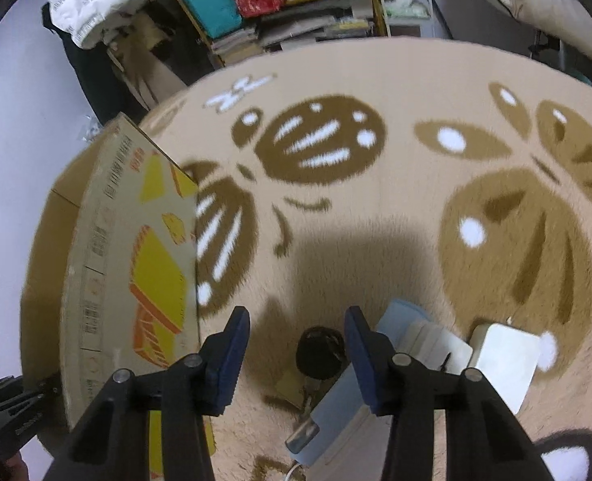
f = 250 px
A string stretched from the surface at (x=310, y=208) to the surface at (x=115, y=335) would measure 15.3cm.
Measured from the camera, the surface at (x=350, y=398) is 10.4cm away.
Comparing the surface at (x=115, y=335) and the surface at (x=310, y=208), the more distant object is the surface at (x=310, y=208).
Between the surface at (x=287, y=152) and the surface at (x=487, y=251), the more distant from the lens is the surface at (x=287, y=152).
The surface at (x=227, y=161) sits 22.8cm from the camera.
